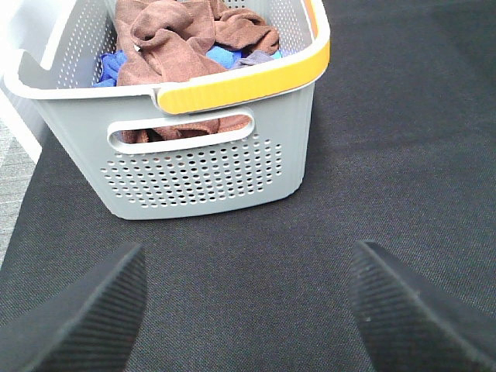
Aligning with the blue cloth near (221,56). Lateral correction? Vertical correction? left: 2.7 centimetres; up: 3.1 centimetres
Quick one: fingertip distance to the grey perforated basket near (202,174)? roughly 24.7 centimetres
